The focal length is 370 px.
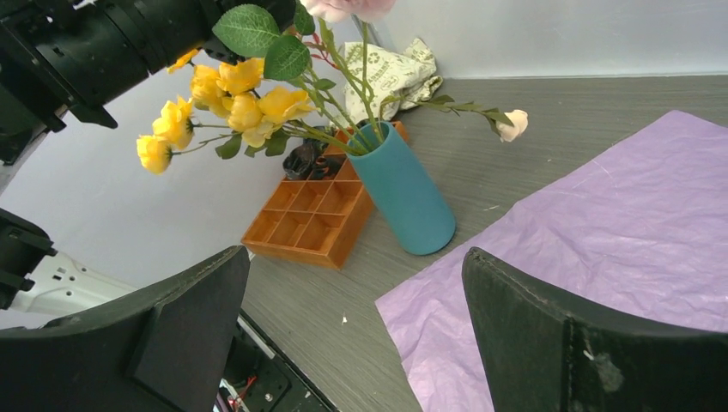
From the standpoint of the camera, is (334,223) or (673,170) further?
(334,223)

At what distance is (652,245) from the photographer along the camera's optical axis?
43.5cm

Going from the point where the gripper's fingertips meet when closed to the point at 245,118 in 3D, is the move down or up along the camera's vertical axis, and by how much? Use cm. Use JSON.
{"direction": "up", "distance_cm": 11.6}

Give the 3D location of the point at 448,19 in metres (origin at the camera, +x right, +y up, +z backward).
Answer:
(0.193, 0.415, -0.800)

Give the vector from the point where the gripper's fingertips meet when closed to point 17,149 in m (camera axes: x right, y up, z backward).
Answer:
(-0.249, 0.063, -0.121)

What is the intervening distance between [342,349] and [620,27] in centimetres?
68.2

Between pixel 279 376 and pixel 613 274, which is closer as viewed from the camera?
pixel 613 274

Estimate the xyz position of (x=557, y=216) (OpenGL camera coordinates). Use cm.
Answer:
(27.7, -0.8, -51.6)

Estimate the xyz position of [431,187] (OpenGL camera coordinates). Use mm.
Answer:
(103, 33, -531)

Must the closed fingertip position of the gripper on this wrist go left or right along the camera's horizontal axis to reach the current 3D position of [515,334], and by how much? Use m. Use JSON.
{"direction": "right", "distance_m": 0.045}

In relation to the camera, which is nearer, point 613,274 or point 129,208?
point 613,274

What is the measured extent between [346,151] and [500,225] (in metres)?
0.26

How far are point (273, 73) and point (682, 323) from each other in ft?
1.51

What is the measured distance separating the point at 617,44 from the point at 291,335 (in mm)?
739

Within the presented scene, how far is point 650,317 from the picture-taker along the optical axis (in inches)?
15.28

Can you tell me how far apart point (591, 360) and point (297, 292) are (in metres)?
0.64

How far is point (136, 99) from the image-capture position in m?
0.68

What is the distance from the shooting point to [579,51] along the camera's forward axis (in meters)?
0.67

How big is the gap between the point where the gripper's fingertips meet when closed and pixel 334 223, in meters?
0.58

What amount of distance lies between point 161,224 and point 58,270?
340mm

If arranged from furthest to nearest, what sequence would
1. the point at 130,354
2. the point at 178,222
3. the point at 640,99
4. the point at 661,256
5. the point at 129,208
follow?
the point at 178,222, the point at 129,208, the point at 640,99, the point at 661,256, the point at 130,354

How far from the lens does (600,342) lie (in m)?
0.07

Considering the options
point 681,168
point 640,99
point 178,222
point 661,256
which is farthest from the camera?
point 178,222

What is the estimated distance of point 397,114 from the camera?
905mm

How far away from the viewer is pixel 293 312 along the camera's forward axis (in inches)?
25.76

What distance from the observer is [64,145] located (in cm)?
63.3

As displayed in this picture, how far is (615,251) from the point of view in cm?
44.9
